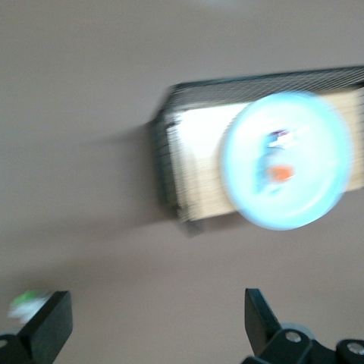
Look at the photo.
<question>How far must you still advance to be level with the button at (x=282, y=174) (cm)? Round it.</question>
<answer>25cm in the pointing direction.</answer>
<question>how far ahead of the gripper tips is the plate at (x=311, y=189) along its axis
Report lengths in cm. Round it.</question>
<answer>Around 26cm to go.</answer>
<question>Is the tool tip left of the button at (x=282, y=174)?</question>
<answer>Yep</answer>
